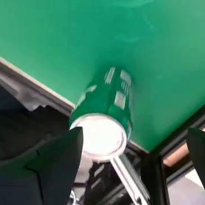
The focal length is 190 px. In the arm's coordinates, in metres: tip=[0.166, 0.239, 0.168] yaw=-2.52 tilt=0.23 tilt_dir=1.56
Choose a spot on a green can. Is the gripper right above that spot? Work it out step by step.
Green can: at (106, 108)
Where the gripper would land: (143, 53)
Offset right in the picture ≈ -0.030 m
Offset up in the picture ≈ -0.019 m
Picture right, in the arm's axes = (cos(yaw), sin(yaw)) = (cos(-2.52), sin(-2.52)) = (-0.813, -0.582)
Picture up, in the arm's axes = (-sin(yaw), cos(yaw)) = (0.582, -0.813)
Move = offset right × picture right + offset up × picture up = -0.030 × (-0.813, -0.582) + (-0.019) × (0.582, -0.813) = (0.013, 0.033) m
New position = tip + move = (0.166, 0.239) + (0.013, 0.033) = (0.179, 0.272) m
Distance to move = √(0.013² + 0.033²) = 0.035 m
Lined up (within 0.02 m)? 0.035 ≥ 0.02, so no
